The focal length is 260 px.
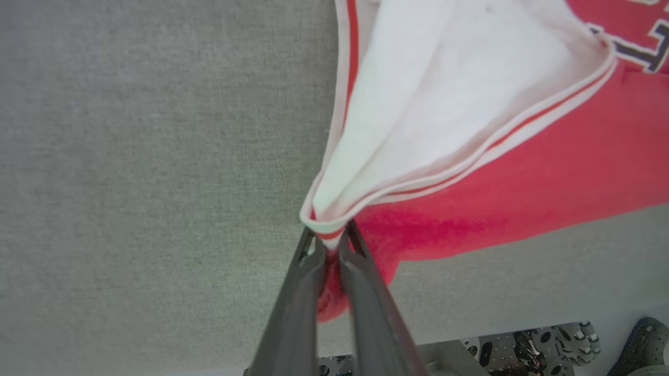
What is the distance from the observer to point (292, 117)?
0.123 metres

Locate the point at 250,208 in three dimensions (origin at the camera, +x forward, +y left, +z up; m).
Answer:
(0.133, 0.043, -0.015)

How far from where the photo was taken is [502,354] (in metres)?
0.447

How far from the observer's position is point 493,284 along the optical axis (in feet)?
0.532

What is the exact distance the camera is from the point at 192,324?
0.495 ft

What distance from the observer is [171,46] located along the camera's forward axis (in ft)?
0.361

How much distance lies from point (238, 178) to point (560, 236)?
19.9 centimetres

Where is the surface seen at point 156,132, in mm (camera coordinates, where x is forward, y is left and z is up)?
(120, 84, 22)

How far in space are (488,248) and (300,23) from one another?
6.38 inches

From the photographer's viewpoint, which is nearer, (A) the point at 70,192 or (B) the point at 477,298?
(A) the point at 70,192

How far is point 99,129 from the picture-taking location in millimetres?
115

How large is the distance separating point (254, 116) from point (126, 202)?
3.12 inches

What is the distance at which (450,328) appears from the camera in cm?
17.0

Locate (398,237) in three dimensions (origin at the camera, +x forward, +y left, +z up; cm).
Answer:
(13.7, -3.4, -3.2)

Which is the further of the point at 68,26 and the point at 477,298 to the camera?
the point at 477,298

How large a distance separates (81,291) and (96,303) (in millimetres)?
11

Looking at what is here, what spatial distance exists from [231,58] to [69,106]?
77mm

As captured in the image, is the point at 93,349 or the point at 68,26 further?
the point at 93,349

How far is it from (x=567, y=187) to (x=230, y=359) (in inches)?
9.06

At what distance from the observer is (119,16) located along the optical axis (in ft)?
0.340

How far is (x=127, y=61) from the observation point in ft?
0.358
